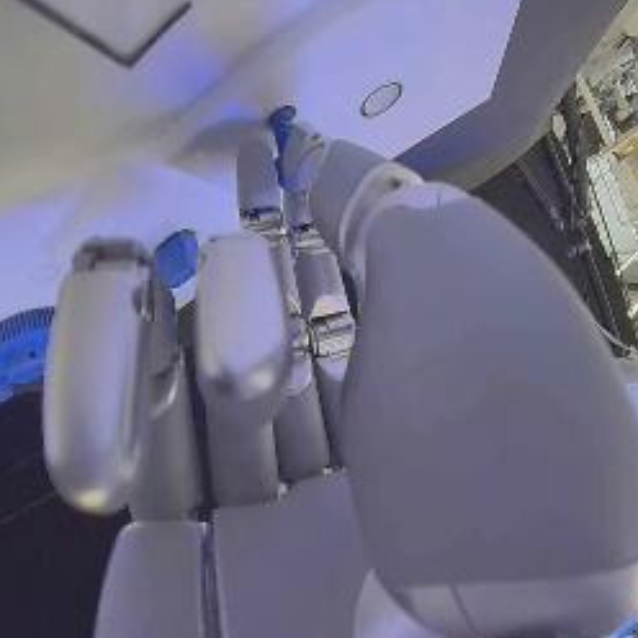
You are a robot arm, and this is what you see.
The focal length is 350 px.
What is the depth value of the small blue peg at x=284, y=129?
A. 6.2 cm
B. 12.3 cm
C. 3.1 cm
B
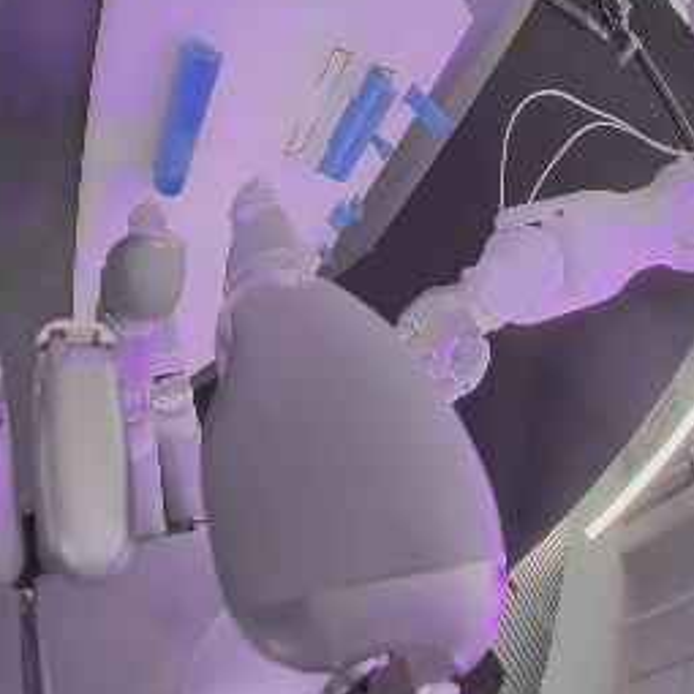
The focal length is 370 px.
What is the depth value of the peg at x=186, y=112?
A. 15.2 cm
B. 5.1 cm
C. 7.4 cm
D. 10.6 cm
D
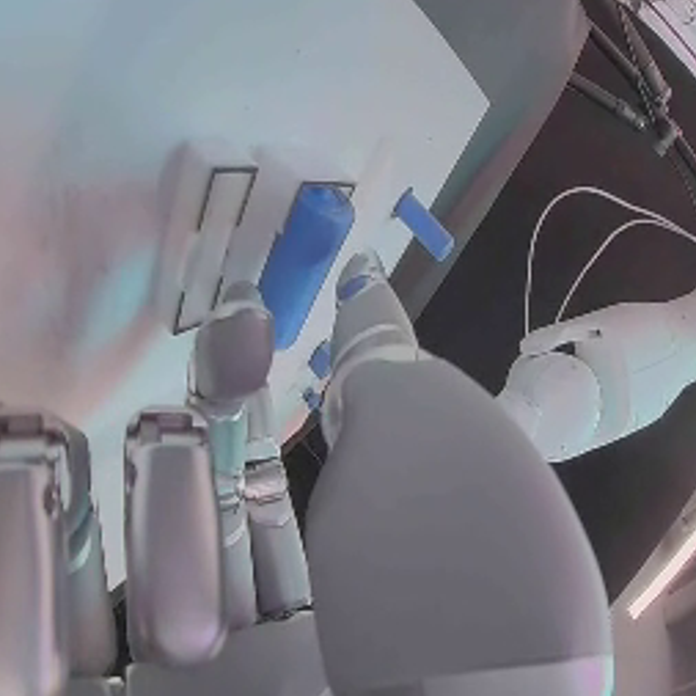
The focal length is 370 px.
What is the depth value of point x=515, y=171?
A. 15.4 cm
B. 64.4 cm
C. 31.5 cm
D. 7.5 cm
B
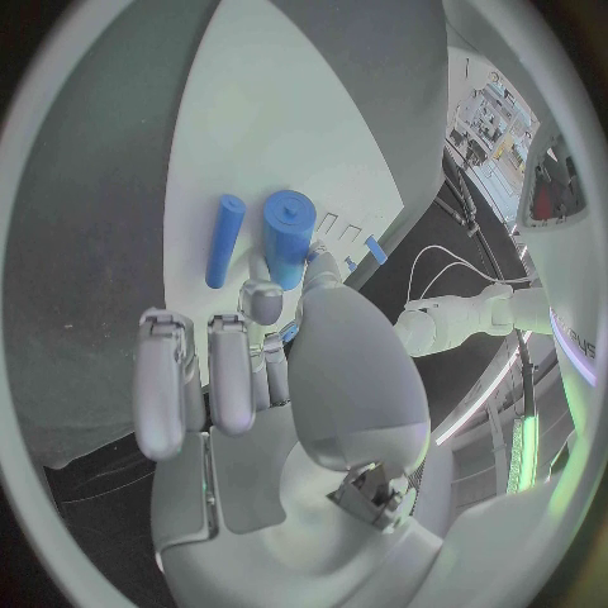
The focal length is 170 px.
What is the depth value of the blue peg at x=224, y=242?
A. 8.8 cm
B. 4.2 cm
A
